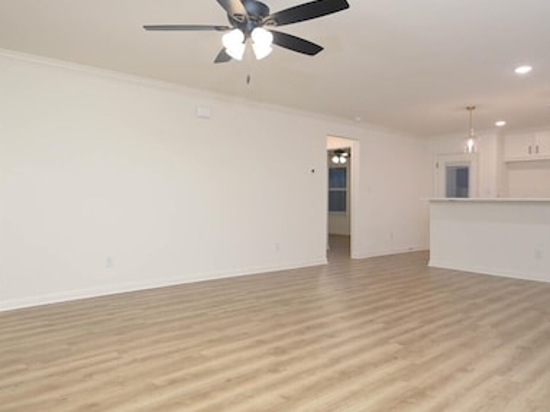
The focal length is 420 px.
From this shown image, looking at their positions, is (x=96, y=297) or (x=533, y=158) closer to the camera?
(x=96, y=297)

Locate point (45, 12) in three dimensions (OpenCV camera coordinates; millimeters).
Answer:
(-1789, -1509, 3148)

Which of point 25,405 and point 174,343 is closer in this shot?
point 25,405

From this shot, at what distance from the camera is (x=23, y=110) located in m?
4.15

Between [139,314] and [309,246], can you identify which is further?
[309,246]

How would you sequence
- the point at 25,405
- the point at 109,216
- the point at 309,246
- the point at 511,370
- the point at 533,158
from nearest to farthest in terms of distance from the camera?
the point at 25,405 < the point at 511,370 < the point at 109,216 < the point at 309,246 < the point at 533,158

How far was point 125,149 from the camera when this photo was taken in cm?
489

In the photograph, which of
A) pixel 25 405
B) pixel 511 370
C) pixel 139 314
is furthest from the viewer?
pixel 139 314

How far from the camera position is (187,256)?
553 centimetres

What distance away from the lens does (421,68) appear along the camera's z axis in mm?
4622

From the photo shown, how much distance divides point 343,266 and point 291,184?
1.61 metres

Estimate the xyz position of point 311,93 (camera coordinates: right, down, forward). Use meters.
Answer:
(0.49, -1.54, 5.70)

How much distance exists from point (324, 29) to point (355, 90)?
212 cm

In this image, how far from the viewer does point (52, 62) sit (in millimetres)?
4291

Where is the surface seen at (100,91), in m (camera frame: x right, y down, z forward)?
(-1.99, -1.30, 4.67)

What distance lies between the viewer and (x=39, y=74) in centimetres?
424

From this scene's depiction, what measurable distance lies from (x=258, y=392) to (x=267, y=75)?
11.8ft

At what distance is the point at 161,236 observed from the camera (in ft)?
17.3

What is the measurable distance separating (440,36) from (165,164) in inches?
132

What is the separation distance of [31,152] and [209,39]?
220 centimetres

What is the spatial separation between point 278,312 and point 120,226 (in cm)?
214

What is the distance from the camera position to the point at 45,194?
14.2 ft

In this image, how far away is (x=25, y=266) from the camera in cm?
423
